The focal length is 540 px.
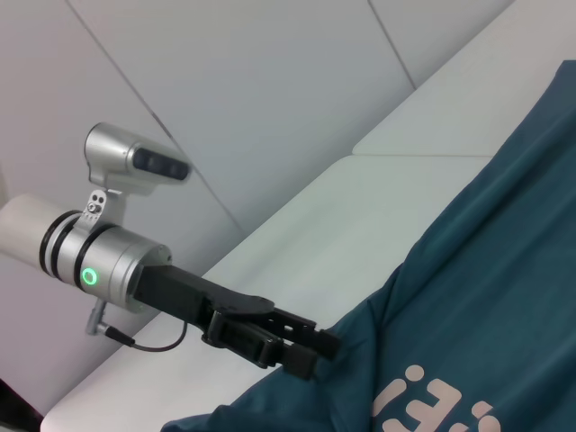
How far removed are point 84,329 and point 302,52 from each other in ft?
1.75

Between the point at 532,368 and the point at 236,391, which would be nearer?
the point at 532,368

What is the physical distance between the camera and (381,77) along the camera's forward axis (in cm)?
92.9

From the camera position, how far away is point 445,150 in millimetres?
680

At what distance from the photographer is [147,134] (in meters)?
0.82

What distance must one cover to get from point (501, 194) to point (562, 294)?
0.470ft

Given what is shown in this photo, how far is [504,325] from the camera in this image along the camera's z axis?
394 millimetres

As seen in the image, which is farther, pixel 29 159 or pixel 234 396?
pixel 29 159

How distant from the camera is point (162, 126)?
32.45 inches

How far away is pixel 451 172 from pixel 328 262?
6.87 inches

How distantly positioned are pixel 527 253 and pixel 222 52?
562 millimetres

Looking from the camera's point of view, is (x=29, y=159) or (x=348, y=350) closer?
(x=348, y=350)

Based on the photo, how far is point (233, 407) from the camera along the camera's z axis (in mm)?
478

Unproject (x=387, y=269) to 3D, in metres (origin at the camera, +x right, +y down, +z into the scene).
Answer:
(0.094, 0.051, 0.542)

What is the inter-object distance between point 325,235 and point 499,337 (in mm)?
323

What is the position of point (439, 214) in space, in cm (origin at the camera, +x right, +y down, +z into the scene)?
(15.3, -0.4, 56.9)

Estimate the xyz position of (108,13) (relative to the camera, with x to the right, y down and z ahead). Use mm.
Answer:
(-255, -282, 761)

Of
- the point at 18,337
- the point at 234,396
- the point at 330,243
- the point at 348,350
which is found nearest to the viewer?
the point at 348,350

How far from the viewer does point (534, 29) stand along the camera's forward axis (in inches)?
32.83

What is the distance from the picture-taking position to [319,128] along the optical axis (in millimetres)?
910

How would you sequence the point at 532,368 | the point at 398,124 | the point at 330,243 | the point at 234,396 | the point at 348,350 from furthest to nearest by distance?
1. the point at 398,124
2. the point at 330,243
3. the point at 234,396
4. the point at 348,350
5. the point at 532,368

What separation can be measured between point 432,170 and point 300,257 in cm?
19.2

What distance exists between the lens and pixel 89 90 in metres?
0.77
